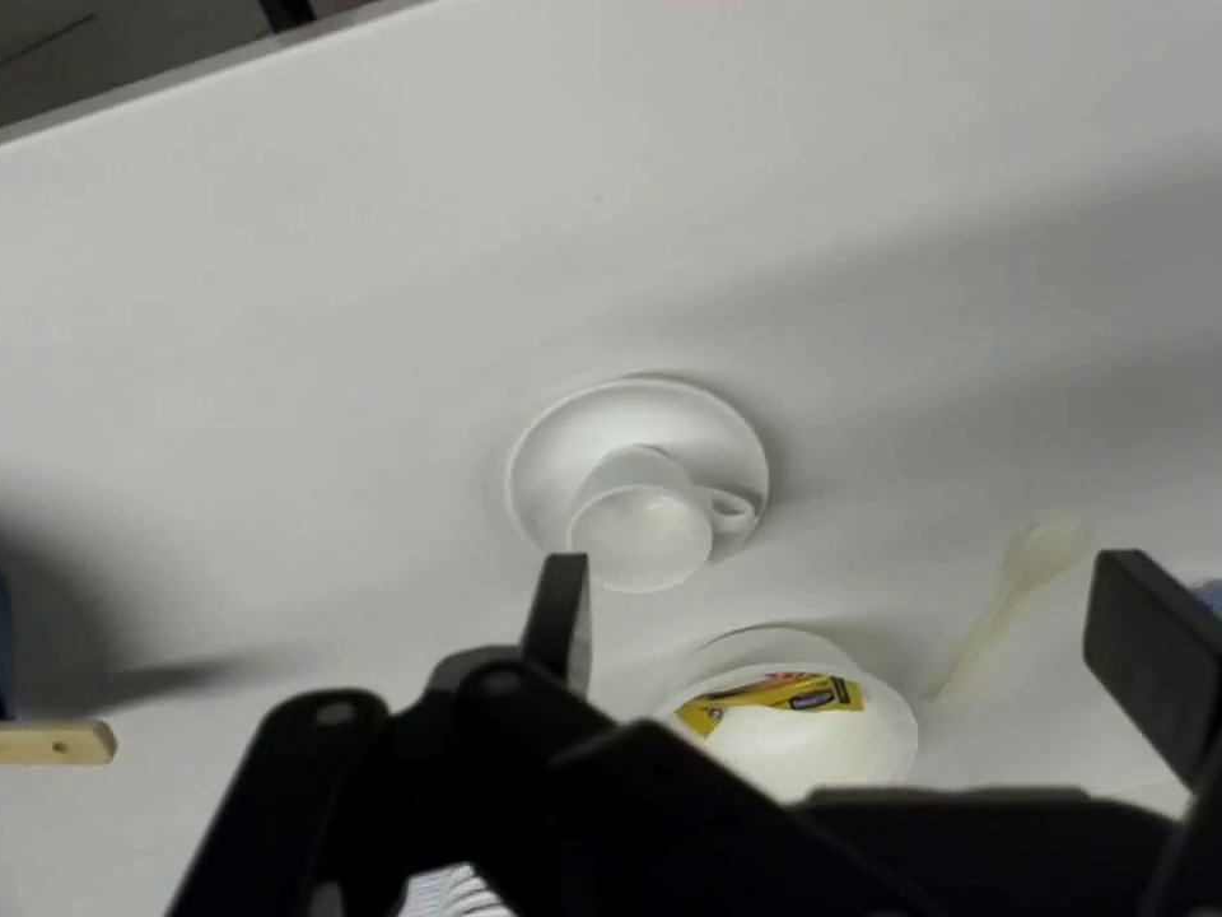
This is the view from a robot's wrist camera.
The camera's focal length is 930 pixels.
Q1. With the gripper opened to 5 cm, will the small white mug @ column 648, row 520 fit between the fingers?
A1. Nope

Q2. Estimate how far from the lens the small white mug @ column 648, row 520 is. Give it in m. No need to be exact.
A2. 0.42

